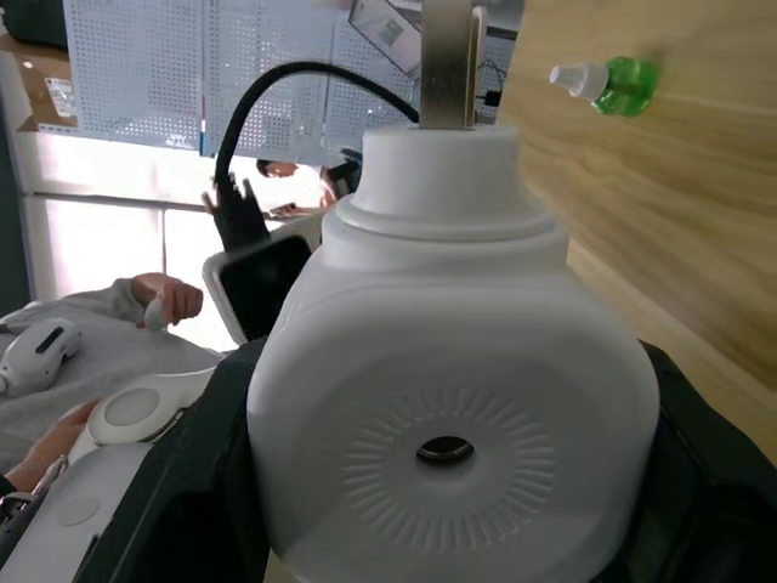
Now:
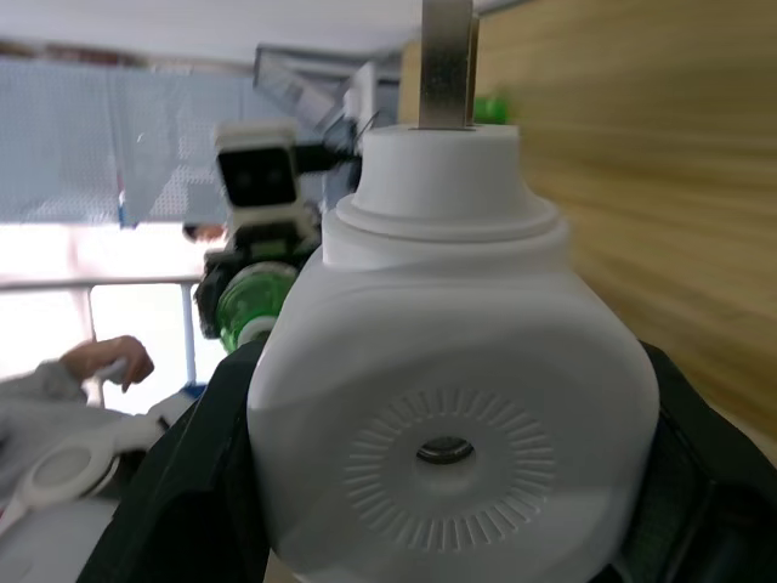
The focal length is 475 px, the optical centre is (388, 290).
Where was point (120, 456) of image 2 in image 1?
[183, 410]
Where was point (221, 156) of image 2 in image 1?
moved
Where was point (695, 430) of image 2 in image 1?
on the gripper
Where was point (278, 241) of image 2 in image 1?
hidden
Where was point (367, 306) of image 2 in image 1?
moved
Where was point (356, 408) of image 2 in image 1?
on the gripper
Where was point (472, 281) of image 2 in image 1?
moved
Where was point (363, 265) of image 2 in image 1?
moved
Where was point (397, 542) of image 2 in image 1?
moved
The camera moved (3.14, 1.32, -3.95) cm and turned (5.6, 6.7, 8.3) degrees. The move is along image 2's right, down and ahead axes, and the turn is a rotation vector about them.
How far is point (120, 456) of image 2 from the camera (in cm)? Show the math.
In image 1: (183, 410)
Lens distortion: small
Without the rotation = (183, 410) rotated by (-5.6, -6.7, -8.3) degrees = (130, 505)
Disparity in y = 505 - 456 = 49 px
Pixels from centre = 505 - 290 = 215 px
Depth = (focal length · move down - pixels from centre · move ahead) / disparity = (475 · 1.32 - 215 · (-3.95)) / 49 = (627 - (-849.25)) / 49 = 1476.25 / 49 = 30.1 cm
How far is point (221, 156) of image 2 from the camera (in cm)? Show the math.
In image 1: it moved, so can't triangulate
Depth ≈ 25.4 cm
